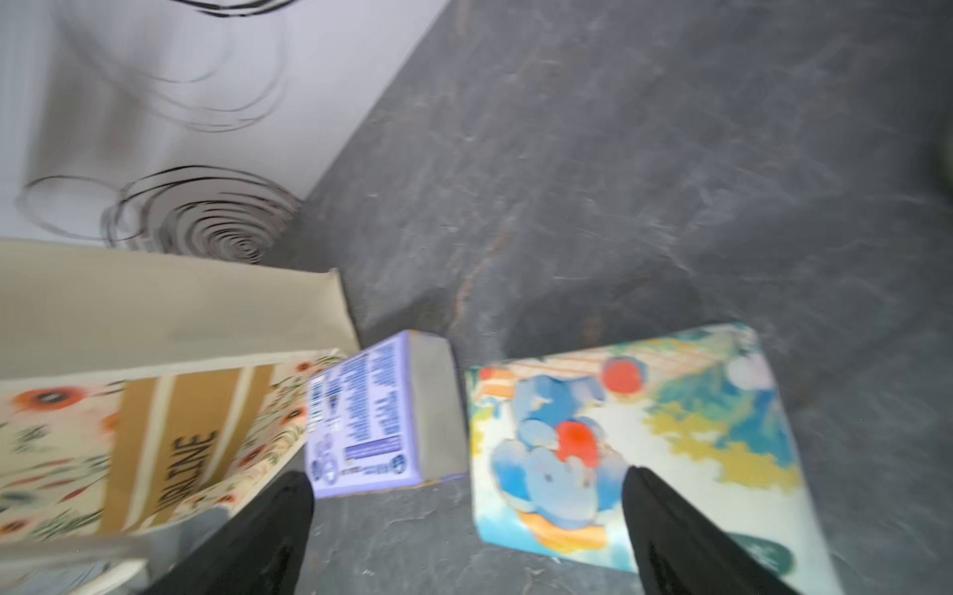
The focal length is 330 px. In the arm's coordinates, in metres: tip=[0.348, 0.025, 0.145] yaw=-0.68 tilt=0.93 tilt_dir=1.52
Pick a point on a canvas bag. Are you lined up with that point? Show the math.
Canvas bag: pixel (144, 412)
Spot straight below the gripper: (570, 449)
Error right in the image ≈ -0.286 m
Error up in the image ≈ 0.005 m
Image right, in the arm's axes = (cos(yaw), sin(yaw)) = (cos(-0.68), sin(-0.68)) = (0.778, -0.629)
Image up, in the arm's axes = (-sin(yaw), cos(yaw)) = (0.629, 0.778)
Move = error right × image right + error up × image up = -0.286 × (0.778, -0.629) + 0.005 × (0.629, 0.778) = (-0.219, 0.184) m
Target = tip + move = (0.348, 0.025) + (-0.219, 0.184) = (0.129, 0.209) m
Length of the move = √((-0.219)² + 0.184²) = 0.286 m
Lined up (within 0.02 m)? 0.286 ≥ 0.02, so no
